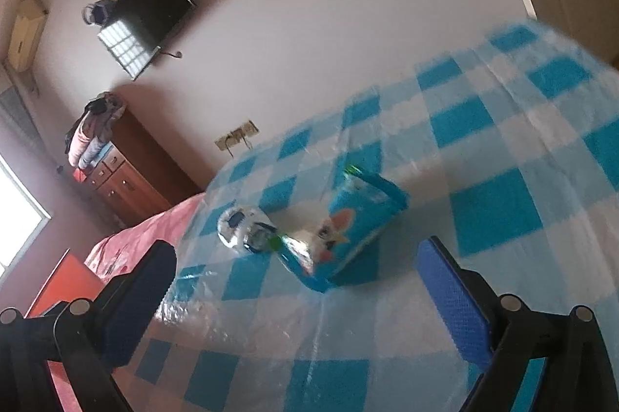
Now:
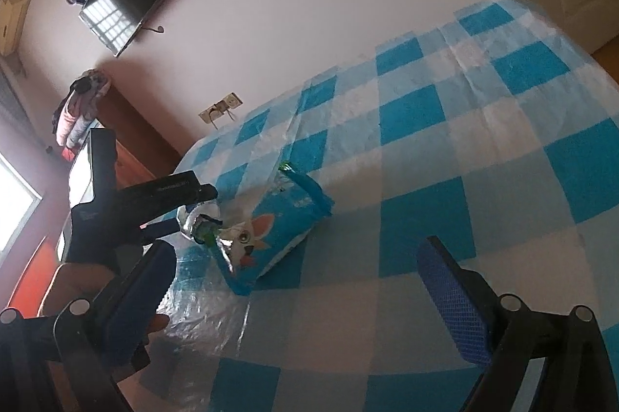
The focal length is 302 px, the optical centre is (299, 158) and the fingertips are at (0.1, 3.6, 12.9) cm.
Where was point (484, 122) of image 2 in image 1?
[529, 123]
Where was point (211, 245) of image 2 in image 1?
[275, 249]
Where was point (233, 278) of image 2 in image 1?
[309, 275]
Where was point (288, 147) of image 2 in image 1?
[341, 158]
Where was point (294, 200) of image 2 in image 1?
[371, 196]
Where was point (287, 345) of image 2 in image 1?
[375, 335]
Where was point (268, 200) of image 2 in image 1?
[345, 198]
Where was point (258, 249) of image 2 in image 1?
[339, 244]
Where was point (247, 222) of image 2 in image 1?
[326, 218]
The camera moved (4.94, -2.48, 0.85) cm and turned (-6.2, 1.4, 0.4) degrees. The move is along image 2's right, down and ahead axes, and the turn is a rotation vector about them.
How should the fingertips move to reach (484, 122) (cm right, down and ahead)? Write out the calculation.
In image 1: (529, 123)
Lens distortion: too large to triangulate
Depth by eye ≈ 18.0 cm
Right of the camera ≈ 12.8 cm
Down from the camera ≈ -2.5 cm
From the fingertips = (right, down, depth) - fingertips = (12.8, -2.5, 18.0) - (0.1, 3.6, 12.9) = (12.7, -6.1, 5.1) cm
Is that point where the fingertips would close? no
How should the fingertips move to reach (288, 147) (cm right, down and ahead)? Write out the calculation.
In image 1: (341, 158)
Lens distortion: small
Without the rotation = (341, 158) rotated by (6.2, -1.4, -0.4) degrees = (334, 125)
Disparity in x = 334 - 288 = 46 px
Pixels from centre = 334 - 299 = 35 px
Depth = (focal length × move right - pixels from centre × move ahead) / disparity = (302 × 4.94 - 35 × 0.85) / 46 = (1491.88 - 29.75) / 46 = 1462.13 / 46 = 31.8 cm
Right of the camera = (x - centre x) × depth / focal length = (288 - 299) × 31.8 / 302 = -1.2 cm
Down from the camera = (y - centre y) × depth / focal length = (147 - 158) × 31.8 / 302 = -1.2 cm
From the fingertips = (right, down, depth) - fingertips = (-1.2, -1.2, 31.8) - (0.1, 3.6, 12.9) = (-1.3, -4.8, 18.9) cm
Is that point where the fingertips would close? no
